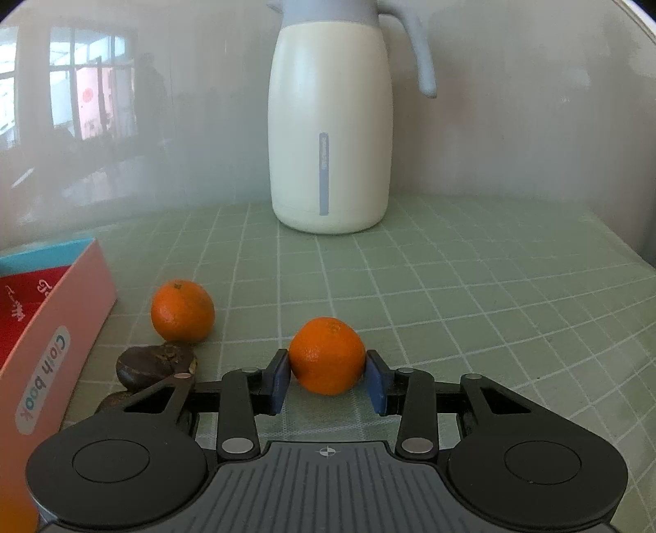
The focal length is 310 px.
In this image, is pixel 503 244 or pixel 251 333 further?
pixel 503 244

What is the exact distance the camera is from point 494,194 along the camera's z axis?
1.399 ft

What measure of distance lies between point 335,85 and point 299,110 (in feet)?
0.13

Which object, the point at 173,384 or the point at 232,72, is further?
the point at 232,72

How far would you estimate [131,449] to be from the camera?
0.167 feet

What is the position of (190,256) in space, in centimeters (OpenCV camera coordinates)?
(-13.2, -2.5, 27.3)

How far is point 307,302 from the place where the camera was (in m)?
0.22

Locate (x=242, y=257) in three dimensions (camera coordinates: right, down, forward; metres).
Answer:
(-0.078, -0.023, 0.271)

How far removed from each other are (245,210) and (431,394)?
0.33 meters

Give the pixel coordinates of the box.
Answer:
[53, 328]

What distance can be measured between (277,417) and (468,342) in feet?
0.42

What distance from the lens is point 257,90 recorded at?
32.0 cm

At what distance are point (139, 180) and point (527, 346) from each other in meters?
0.48

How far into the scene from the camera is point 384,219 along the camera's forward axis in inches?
13.17

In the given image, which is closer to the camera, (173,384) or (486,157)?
(173,384)

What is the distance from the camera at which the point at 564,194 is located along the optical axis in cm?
43.6

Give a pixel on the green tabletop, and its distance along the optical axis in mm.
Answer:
(472, 295), 224 mm

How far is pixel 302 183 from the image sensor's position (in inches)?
10.76

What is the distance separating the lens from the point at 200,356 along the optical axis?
0.571ft

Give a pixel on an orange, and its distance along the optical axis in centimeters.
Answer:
(327,355), 12.9 centimeters
